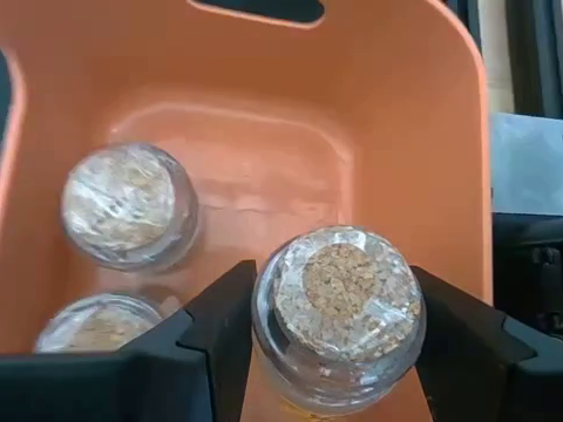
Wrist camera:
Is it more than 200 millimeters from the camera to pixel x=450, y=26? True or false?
False

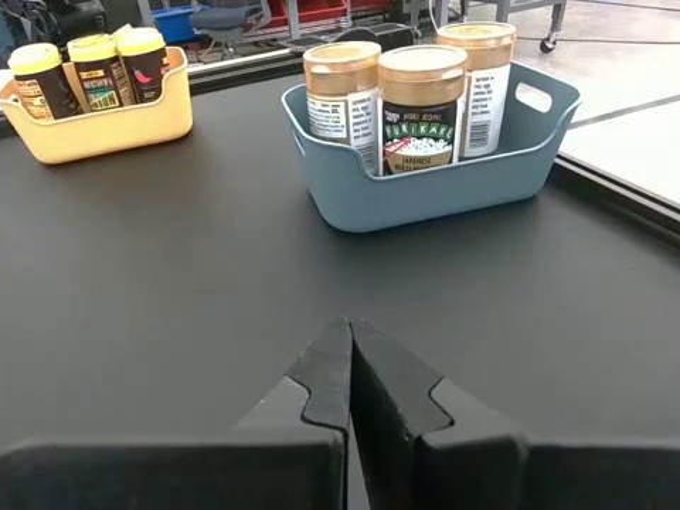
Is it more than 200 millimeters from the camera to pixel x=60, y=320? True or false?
True

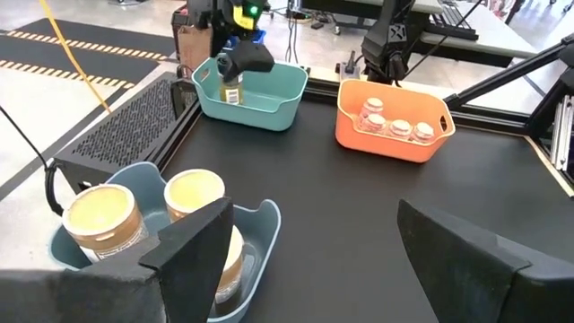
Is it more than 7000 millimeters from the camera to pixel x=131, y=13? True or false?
False

